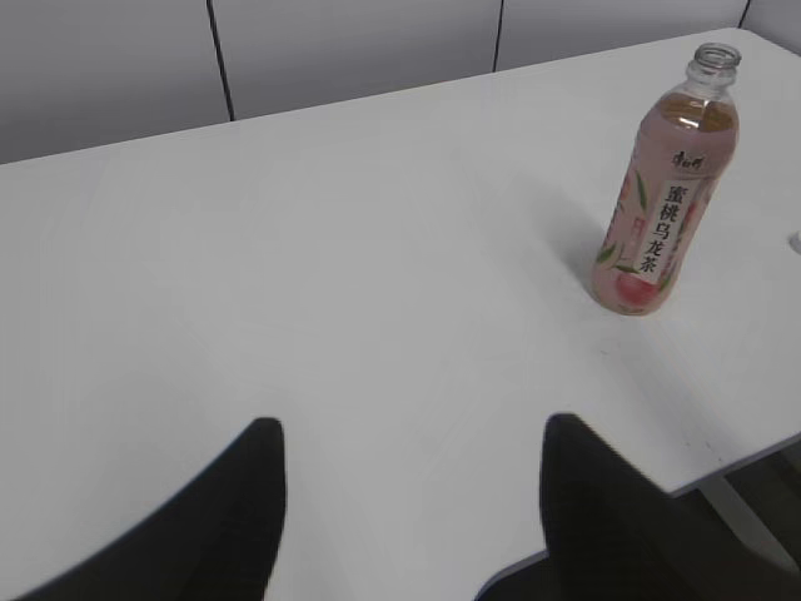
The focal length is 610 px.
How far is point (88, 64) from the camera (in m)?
0.690
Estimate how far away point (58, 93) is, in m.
0.697
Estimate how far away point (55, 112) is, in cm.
70.8
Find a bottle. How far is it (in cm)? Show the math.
Location: (685, 144)
Edge pixels: (610, 309), (728, 46)
Span in the image = √((728 − 610)² + (309 − 46)²) = 288 px
Actual span ≈ 20.7 cm
Distance = focal length × actual span ÷ span in the image = 610 × 20.7 ÷ 288 = 43.8 cm
